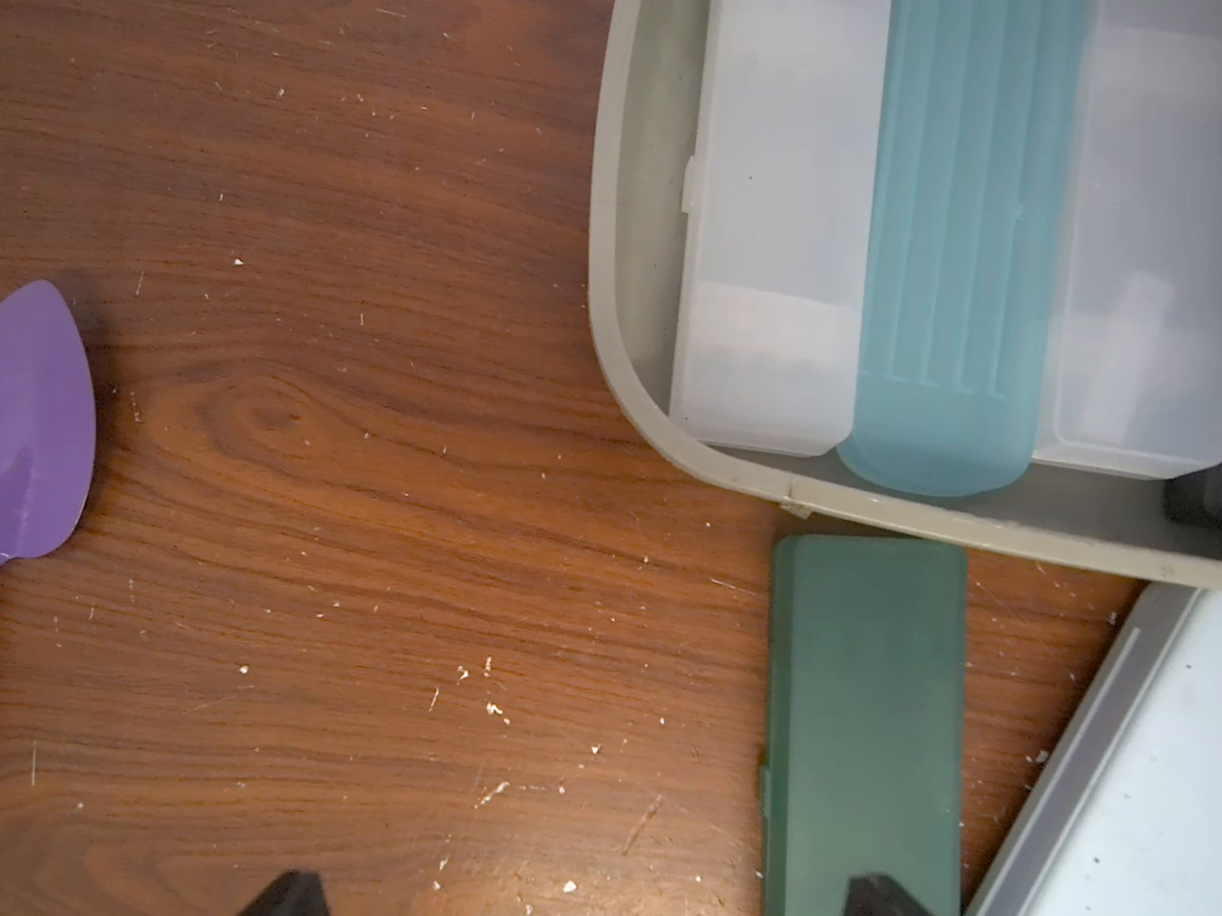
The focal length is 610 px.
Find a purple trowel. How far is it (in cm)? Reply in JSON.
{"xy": [5, 421], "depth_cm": 24.7}
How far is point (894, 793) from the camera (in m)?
0.235
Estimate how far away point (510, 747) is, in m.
0.254
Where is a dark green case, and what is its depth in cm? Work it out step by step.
Pixel: (865, 776)
Edges: (763, 786), (960, 791)
Size in pixels = sqrt((960 - 763)**2 + (791 - 786)**2) = 197 px
Real size ~ 7.4 cm
Distance = focal length * real size / size in pixels = 610 * 7.4 / 197 = 22.9 cm
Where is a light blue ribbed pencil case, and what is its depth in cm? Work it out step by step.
Pixel: (985, 9)
Edges: (873, 207), (1059, 230)
Size in pixels = sqrt((1059 - 873)**2 + (230 - 207)**2) = 187 px
Real size ~ 7.4 cm
Distance = focal length * real size / size in pixels = 610 * 7.4 / 187 = 24.1 cm
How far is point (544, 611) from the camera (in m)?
0.257
